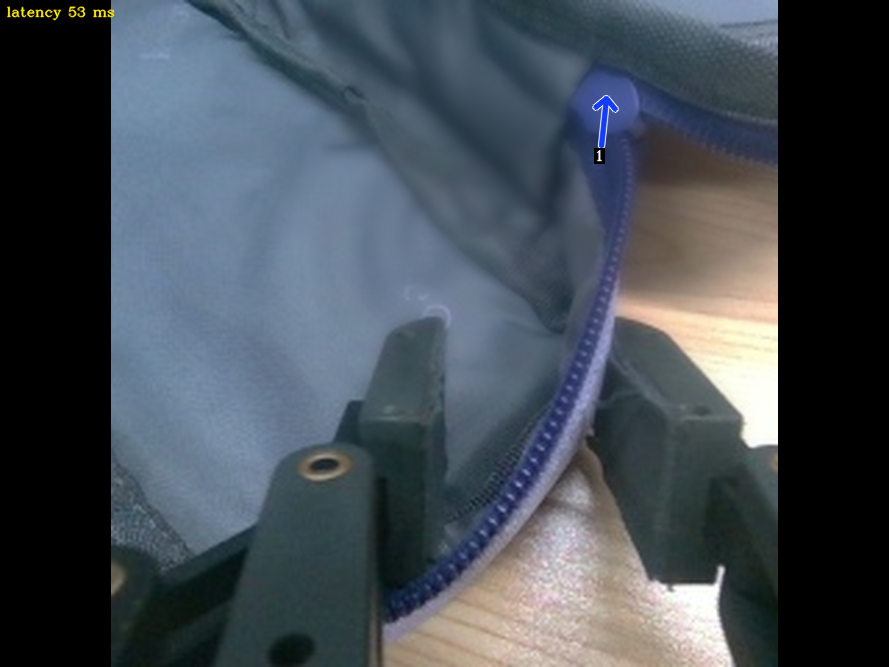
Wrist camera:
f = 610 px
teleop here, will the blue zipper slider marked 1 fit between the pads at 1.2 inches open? yes
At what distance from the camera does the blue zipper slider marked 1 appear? 4.2 inches
